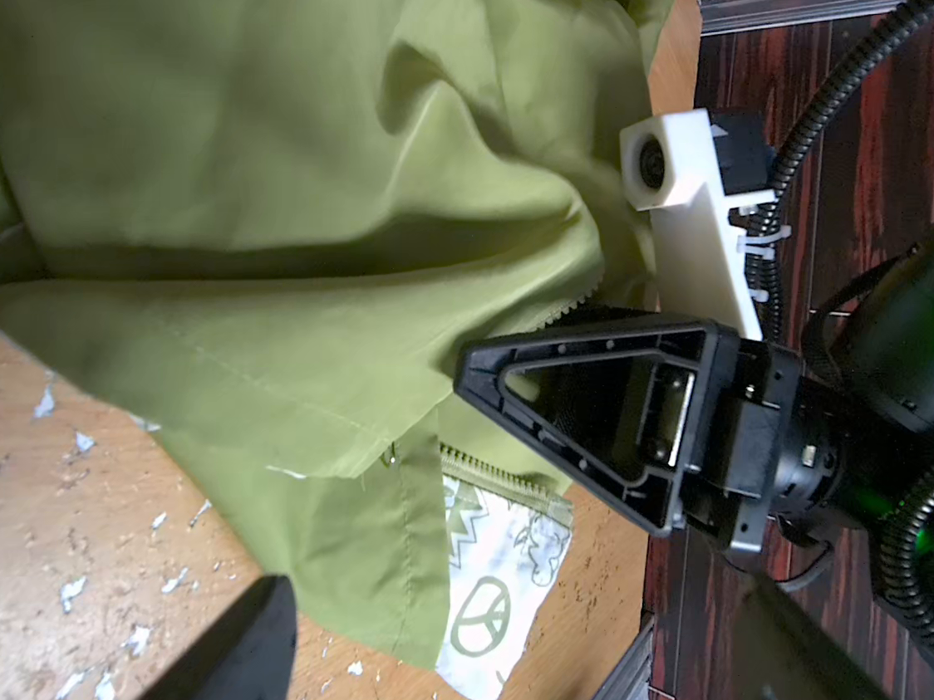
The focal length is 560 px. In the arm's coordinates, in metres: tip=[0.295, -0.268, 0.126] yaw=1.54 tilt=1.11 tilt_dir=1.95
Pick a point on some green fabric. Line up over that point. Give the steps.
Green fabric: pixel (318, 5)
Where the gripper would land: (114, 475)
Error right in the image ~ 0.015 m
Error up in the image ~ 0.106 m
Image right, in the arm's axes = (cos(yaw), sin(yaw)) = (cos(1.54), sin(1.54)) = (0.031, 1.000)
Image up, in the arm's axes = (-sin(yaw), cos(yaw)) = (-1.000, 0.031)
Move = error right * image right + error up * image up = 0.015 * (0.031, 1.000) + 0.106 * (-1.000, 0.031) = (-0.106, 0.018) m
New position = tip + move = (0.295, -0.268) + (-0.106, 0.018) = (0.189, -0.250) m
Length of the move = sqrt((-0.106)**2 + 0.018**2) = 0.108 m
Lined up to begin with (within 0.02 m)? 0.108 >= 0.02, so no
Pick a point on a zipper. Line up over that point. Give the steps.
Zipper: pixel (462, 465)
Where the gripper would land: (114, 475)
Error right in the image ~ 0.110 m
Error up in the image ~ -0.029 m
Image right, in the arm's axes = (cos(yaw), sin(yaw)) = (cos(1.54), sin(1.54)) = (0.031, 1.000)
Image up, in the arm's axes = (-sin(yaw), cos(yaw)) = (-1.000, 0.031)
Move = error right * image right + error up * image up = 0.110 * (0.031, 1.000) + (-0.029) * (-1.000, 0.031) = (0.032, 0.109) m
New position = tip + move = (0.295, -0.268) + (0.032, 0.109) = (0.327, -0.159) m
Length of the move = sqrt(0.032**2 + 0.109**2) = 0.114 m
Lined up to begin with (within 0.02 m)? 0.114 >= 0.02, so no
